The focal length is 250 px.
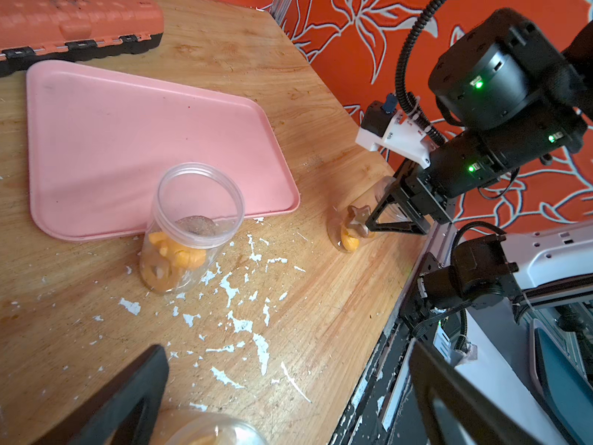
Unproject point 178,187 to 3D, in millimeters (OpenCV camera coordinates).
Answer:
(-89, -25, 183)

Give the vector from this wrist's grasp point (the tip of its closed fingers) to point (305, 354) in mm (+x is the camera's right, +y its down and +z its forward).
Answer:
(15, 100, 208)

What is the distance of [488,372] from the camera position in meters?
0.485

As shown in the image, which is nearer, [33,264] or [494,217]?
[33,264]

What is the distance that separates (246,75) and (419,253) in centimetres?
50.2

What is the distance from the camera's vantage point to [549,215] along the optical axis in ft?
1.938

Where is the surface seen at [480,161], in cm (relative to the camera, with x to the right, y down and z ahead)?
(19.2, -6.0, 26.7)

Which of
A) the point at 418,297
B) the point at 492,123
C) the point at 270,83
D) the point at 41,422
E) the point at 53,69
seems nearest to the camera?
the point at 41,422

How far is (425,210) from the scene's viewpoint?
310 mm

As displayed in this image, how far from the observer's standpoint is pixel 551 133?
0.229 metres

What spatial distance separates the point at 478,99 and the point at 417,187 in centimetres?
10.2

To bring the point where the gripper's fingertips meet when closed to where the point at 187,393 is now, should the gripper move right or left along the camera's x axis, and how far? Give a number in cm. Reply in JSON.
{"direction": "left", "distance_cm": 9.5}

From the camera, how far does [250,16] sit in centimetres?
62.1

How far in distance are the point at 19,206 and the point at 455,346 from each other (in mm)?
629

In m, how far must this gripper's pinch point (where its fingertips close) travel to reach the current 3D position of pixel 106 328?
0.203

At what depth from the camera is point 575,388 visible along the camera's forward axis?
61.1 centimetres

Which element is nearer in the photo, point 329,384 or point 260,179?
point 329,384

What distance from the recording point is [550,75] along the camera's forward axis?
20.6cm

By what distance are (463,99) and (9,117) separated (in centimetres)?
43.7

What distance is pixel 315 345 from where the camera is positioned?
0.317 meters

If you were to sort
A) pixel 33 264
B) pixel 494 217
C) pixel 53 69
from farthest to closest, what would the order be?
pixel 494 217, pixel 53 69, pixel 33 264

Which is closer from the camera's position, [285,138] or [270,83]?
[285,138]

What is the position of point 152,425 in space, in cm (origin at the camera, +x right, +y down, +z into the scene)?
(-5.1, 6.7, 8.7)

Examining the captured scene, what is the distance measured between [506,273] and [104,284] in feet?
1.636

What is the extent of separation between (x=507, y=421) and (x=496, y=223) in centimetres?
75.5

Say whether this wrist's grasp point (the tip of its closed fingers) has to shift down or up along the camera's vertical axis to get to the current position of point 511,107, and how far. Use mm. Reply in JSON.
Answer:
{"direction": "up", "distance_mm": 141}

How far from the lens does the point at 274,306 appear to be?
30.9 cm
